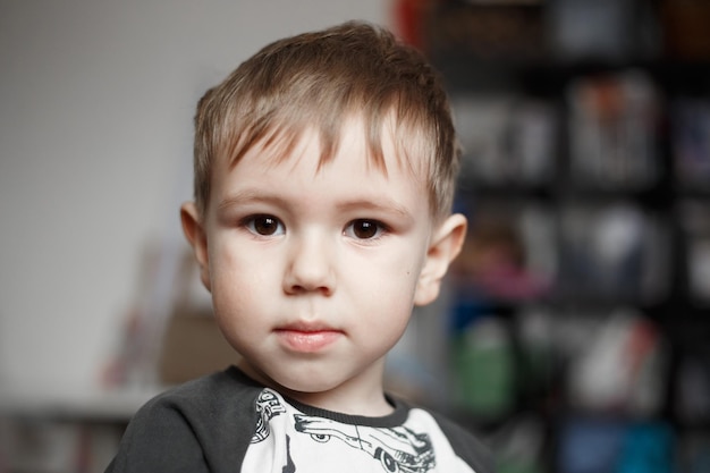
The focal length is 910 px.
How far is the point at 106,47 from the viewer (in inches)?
162

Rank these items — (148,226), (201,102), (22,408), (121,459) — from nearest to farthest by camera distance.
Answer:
1. (121,459)
2. (201,102)
3. (22,408)
4. (148,226)

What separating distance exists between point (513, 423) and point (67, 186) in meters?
2.19

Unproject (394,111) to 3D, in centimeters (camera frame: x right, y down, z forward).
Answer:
(4, -13, 92)

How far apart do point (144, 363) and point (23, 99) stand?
4.57ft

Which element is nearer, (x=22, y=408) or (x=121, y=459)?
(x=121, y=459)

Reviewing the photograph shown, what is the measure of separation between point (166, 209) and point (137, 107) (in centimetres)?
50

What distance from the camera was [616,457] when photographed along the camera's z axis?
3703 millimetres

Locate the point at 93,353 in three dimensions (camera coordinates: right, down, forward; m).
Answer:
(-1.13, 0.50, 3.92)

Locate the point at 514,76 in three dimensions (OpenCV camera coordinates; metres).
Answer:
(0.72, -0.72, 4.07)

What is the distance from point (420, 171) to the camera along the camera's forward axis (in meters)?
0.95

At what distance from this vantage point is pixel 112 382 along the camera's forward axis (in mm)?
3547

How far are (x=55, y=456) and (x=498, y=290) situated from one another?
72.9 inches

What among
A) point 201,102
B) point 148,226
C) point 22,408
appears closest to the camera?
point 201,102

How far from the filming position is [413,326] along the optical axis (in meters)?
4.06

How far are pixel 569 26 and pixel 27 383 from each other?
8.98ft

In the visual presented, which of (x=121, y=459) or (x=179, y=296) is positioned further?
(x=179, y=296)

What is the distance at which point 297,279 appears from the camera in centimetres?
85

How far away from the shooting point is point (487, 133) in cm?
407

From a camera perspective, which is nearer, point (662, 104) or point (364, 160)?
point (364, 160)

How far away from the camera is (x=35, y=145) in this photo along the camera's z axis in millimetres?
4035

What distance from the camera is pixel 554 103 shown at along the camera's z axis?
3893 mm

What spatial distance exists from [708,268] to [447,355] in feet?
3.71
